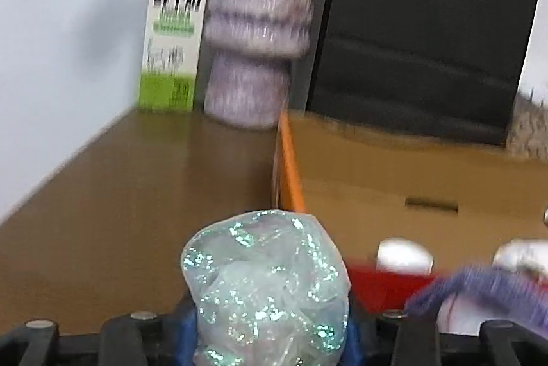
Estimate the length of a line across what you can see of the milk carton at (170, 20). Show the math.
Actual size ≈ 7.1 cm
Opposite edges: (146, 17), (202, 24)
Apparent size = √((202 - 146)² + (24 - 17)²) = 56 px
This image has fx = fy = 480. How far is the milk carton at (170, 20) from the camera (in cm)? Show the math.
Depth = focal length · actual size / apparent size = 480 · 7.1 / 56 = 60.9 cm
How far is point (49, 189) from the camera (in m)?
0.379
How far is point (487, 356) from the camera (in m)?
0.087
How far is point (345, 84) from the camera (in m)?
0.571
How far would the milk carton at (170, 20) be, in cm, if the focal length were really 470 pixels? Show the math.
Depth = focal length · actual size / apparent size = 470 · 7.1 / 56 = 59.6 cm
